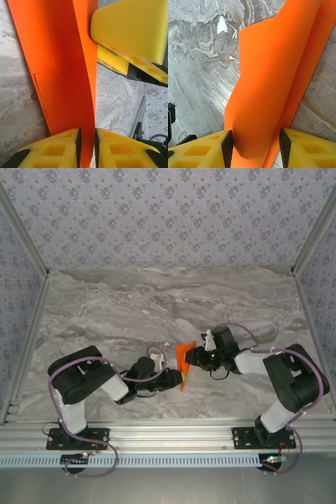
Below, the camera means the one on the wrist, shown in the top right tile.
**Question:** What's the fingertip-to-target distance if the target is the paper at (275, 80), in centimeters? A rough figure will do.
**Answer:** 4 centimeters

